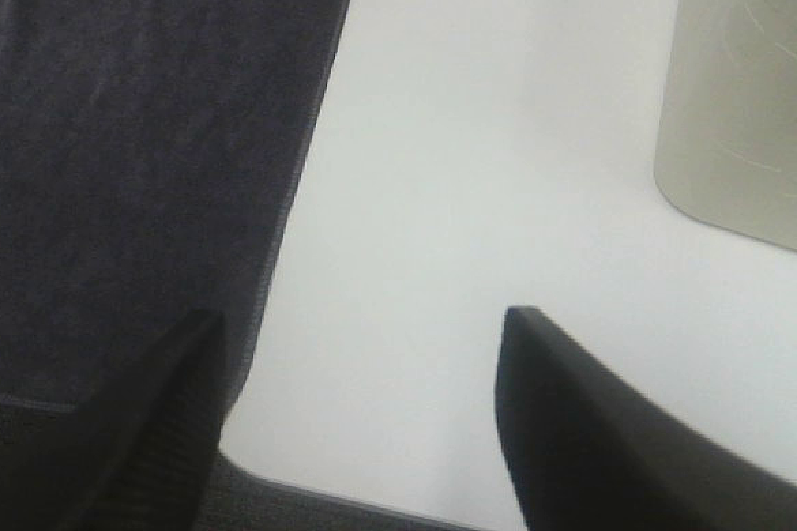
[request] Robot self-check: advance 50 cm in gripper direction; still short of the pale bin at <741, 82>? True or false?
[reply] false
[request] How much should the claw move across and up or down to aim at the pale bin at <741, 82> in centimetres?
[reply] 17.4 cm right, 0.4 cm up
